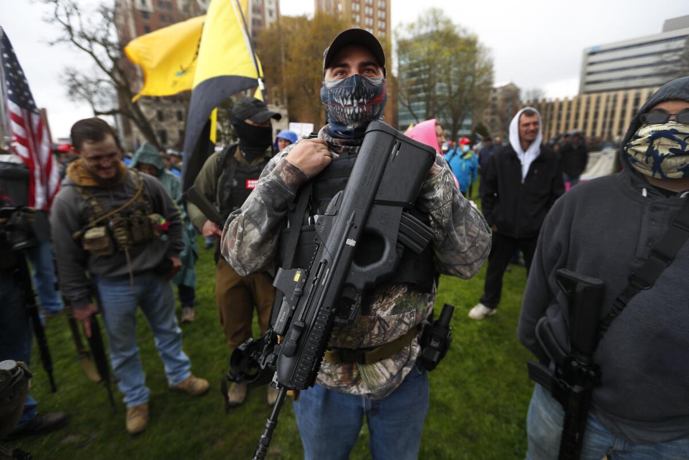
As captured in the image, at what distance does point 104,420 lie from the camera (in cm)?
271

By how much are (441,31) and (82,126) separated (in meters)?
33.9

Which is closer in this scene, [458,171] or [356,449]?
[356,449]

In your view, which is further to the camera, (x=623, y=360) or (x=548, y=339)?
(x=548, y=339)

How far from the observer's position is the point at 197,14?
2097 cm

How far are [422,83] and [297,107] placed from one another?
15.1 metres

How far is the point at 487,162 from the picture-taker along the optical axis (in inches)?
159

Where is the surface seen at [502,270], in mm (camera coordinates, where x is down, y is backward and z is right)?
(493, -3789, 1907)

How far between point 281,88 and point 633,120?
2240 cm

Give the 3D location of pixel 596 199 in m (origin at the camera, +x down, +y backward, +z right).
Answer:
(-0.14, -1.41, 1.13)

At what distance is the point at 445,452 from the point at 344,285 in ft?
6.70

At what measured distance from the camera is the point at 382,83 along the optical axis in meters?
1.38

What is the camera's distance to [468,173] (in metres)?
8.37

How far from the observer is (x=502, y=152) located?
3826 millimetres

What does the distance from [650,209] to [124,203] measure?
320 centimetres

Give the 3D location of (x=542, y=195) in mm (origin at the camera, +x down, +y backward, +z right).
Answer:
(-393, -3570, 2255)

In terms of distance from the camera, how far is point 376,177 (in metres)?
1.16

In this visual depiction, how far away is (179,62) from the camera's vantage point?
14.6ft

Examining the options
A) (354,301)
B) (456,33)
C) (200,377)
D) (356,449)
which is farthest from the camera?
(456,33)

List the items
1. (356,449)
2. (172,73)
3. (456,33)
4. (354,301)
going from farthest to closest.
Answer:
(456,33), (172,73), (356,449), (354,301)

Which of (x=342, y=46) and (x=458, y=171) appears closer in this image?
(x=342, y=46)

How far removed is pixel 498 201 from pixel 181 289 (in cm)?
438

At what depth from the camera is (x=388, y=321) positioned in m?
1.27
